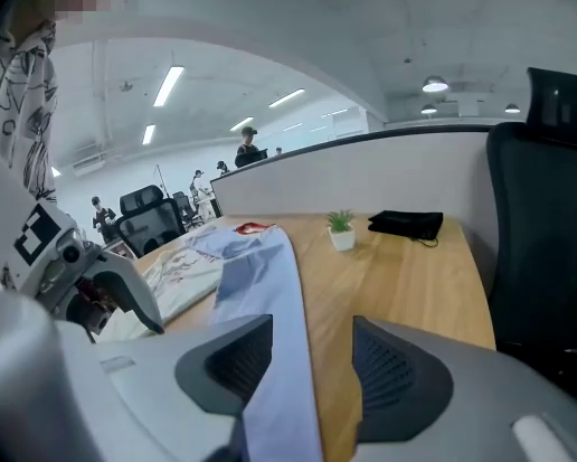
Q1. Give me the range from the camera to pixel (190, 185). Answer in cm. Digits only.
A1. 539.8

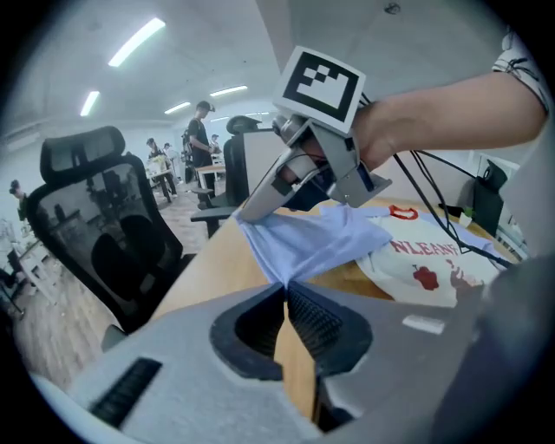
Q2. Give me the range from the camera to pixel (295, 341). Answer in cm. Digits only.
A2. 10.7

